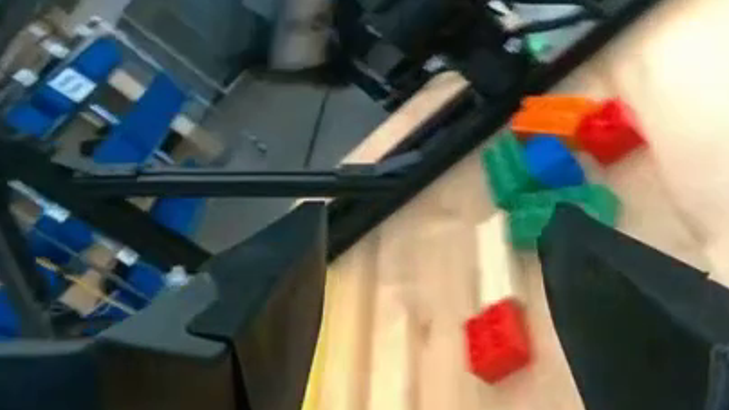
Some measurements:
### Is the red block seen at (497, 327) small enough across to fit a 1 cm opening?
No

